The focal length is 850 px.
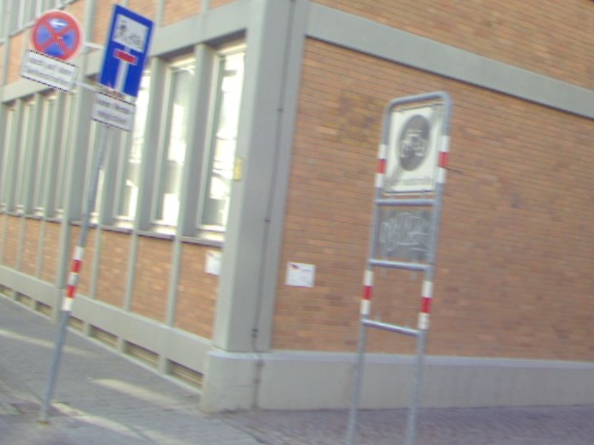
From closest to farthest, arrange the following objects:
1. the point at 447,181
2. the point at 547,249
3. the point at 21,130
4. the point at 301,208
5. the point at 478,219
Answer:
1. the point at 447,181
2. the point at 301,208
3. the point at 478,219
4. the point at 547,249
5. the point at 21,130

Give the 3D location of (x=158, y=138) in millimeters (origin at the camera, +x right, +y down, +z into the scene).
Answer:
(-1611, -935, 10041)

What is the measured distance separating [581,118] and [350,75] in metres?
3.41

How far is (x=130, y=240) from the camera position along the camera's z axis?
10.2 meters

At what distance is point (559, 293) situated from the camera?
33.3 feet

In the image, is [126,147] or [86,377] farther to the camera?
[126,147]

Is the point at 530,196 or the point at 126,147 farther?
the point at 126,147

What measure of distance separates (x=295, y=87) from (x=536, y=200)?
353cm

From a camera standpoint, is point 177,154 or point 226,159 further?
point 177,154

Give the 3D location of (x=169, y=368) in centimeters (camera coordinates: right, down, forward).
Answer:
(-133, 147, 888)

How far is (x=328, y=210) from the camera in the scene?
8.31 meters

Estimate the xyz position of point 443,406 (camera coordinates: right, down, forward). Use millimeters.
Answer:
(1560, 1889, 8884)

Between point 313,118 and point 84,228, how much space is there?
4779 millimetres

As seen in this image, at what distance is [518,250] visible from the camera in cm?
973

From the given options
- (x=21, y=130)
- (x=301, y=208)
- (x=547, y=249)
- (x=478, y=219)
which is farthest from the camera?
(x=21, y=130)

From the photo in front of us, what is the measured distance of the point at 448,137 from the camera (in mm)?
5497

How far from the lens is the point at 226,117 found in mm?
8562

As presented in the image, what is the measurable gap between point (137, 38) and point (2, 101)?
10.6 metres

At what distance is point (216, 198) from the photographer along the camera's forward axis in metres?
8.82

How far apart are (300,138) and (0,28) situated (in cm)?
1174

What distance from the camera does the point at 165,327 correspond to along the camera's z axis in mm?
9018

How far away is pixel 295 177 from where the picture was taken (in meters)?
8.10

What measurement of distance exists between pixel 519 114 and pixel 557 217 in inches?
52.4
